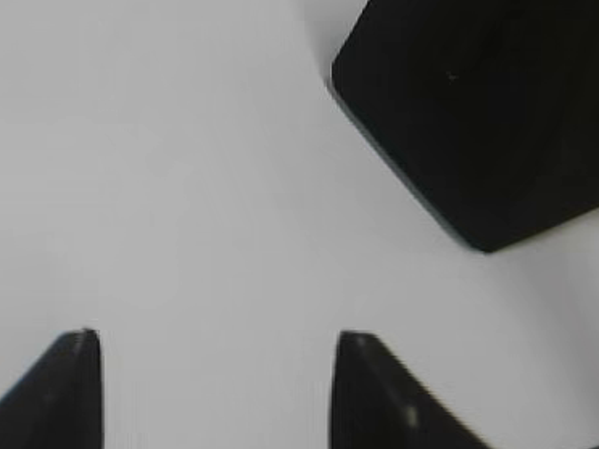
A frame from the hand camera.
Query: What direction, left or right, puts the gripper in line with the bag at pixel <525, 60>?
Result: Right.
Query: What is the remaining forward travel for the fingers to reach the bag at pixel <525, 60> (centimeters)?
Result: 24.1 cm.
